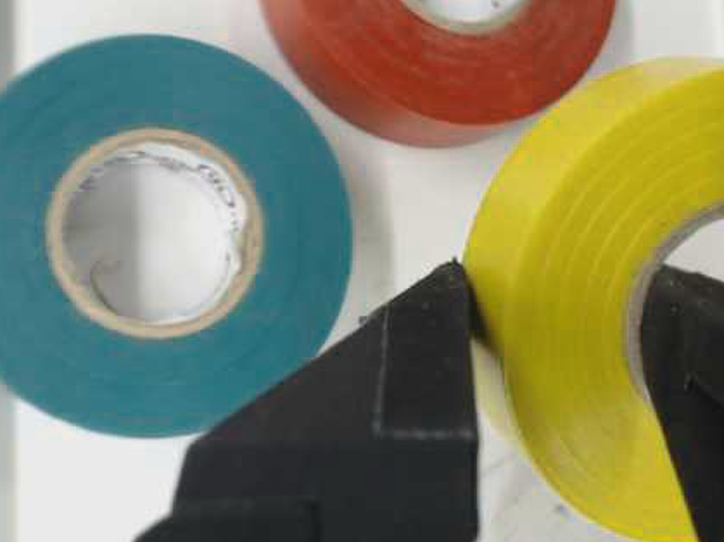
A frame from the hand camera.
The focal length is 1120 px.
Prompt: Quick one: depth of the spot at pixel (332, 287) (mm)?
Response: Approx. 206 millimetres.

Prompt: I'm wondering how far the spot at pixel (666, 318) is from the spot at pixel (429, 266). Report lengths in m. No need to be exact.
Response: Approx. 0.09 metres.

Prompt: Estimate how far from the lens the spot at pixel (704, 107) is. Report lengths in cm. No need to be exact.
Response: Approx. 15 centimetres.

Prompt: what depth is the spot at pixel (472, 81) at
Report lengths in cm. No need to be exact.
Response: Approx. 22 centimetres.

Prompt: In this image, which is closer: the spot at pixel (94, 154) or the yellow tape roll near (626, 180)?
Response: The yellow tape roll near (626, 180).

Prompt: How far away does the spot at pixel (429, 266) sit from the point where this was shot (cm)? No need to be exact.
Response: Approx. 23 centimetres.

